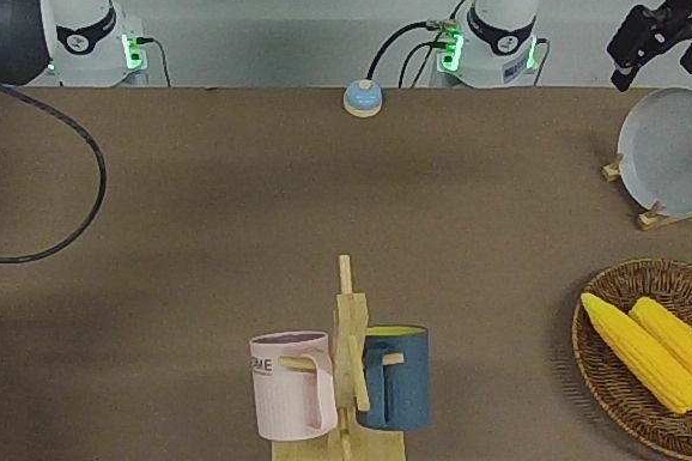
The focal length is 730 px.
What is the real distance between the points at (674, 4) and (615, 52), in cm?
6.7
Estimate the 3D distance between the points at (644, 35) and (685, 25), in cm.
4.7
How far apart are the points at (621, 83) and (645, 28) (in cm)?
8.6
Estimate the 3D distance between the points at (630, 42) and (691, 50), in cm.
12.7
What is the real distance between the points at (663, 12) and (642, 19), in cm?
2.7
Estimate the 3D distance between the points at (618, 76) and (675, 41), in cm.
6.4
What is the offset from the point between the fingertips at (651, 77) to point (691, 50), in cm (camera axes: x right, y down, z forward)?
4.0, -2.7, -0.6
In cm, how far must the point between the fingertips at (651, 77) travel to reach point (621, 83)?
5.2
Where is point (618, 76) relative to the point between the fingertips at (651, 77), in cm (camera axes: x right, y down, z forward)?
-5.0, 0.5, -3.1
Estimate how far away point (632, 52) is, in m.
0.722
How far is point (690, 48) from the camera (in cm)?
79.7
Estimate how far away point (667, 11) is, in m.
0.712
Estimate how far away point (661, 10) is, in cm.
71.4
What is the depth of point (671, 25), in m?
0.712
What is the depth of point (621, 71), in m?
0.764
